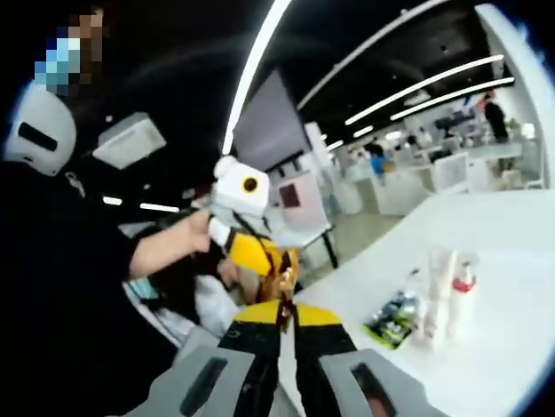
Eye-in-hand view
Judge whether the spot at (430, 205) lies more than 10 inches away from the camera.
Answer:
yes
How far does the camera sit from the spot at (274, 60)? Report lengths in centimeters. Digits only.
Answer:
209
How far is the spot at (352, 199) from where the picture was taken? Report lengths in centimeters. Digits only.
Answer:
363
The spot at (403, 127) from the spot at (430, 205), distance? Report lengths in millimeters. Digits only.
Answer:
4294
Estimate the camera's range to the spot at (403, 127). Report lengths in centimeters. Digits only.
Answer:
369
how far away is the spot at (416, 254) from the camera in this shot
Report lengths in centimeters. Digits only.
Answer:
48
